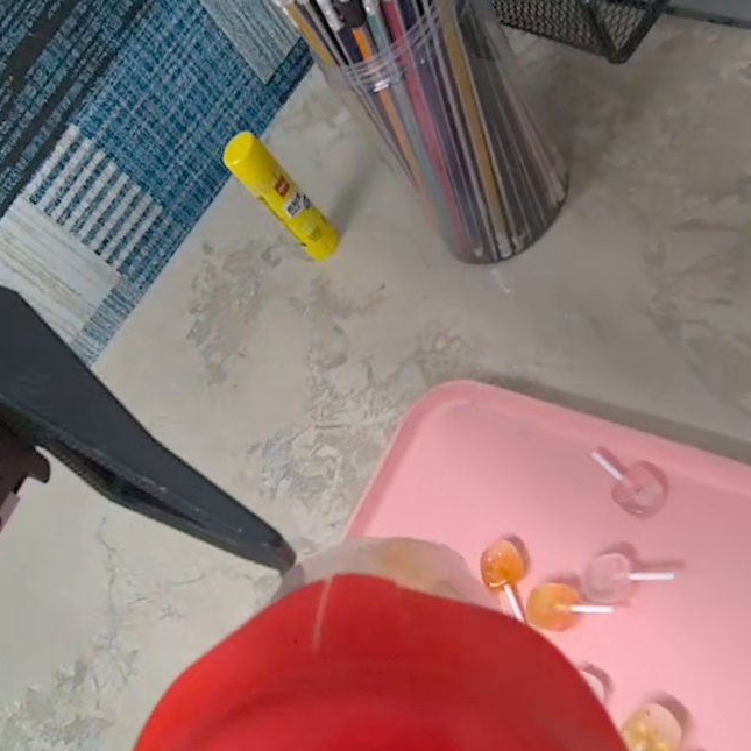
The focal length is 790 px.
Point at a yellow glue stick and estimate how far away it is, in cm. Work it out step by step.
Location: (250, 162)
Endpoints: (230, 142), (333, 249)
Apparent size = sqrt((333 - 230)^2 + (249 - 142)^2) = 149 px
Actual size: about 9.8 cm
Distance from the camera = focal length * actual size / apparent size = 790 * 9.8 / 149 = 52.0 cm
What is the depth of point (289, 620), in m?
0.103
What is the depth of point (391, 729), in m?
0.081
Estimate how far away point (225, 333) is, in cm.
59.6
